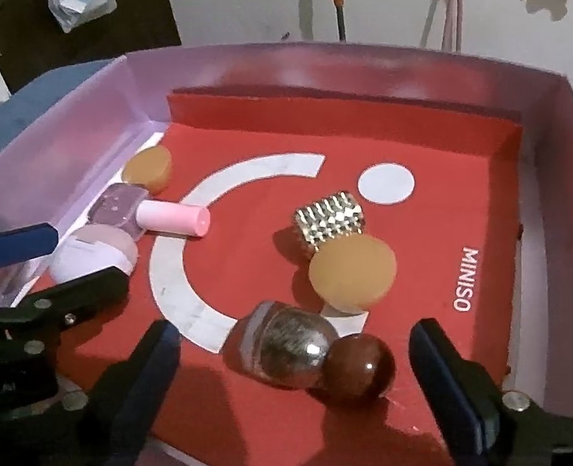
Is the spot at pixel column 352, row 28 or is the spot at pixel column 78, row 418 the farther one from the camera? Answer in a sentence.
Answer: In terms of distance to the camera, between the spot at pixel column 352, row 28 and the spot at pixel column 78, row 418 the larger belongs to the spot at pixel column 352, row 28.
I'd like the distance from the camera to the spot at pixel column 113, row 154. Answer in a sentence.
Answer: The spot at pixel column 113, row 154 lies at roughly 28.5 centimeters from the camera.
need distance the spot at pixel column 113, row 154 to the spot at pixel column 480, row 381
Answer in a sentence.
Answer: The estimated distance from the spot at pixel column 480, row 381 to the spot at pixel column 113, row 154 is 29.7 centimeters.
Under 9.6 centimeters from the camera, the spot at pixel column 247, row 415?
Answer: No.
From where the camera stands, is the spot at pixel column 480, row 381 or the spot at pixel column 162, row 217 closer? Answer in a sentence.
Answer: Of the spot at pixel column 480, row 381 and the spot at pixel column 162, row 217, nearest the camera position is the spot at pixel column 480, row 381.
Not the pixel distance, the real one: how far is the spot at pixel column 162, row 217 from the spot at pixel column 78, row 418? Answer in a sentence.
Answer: The distance from the spot at pixel column 162, row 217 to the spot at pixel column 78, row 418 is 15.3 centimeters.
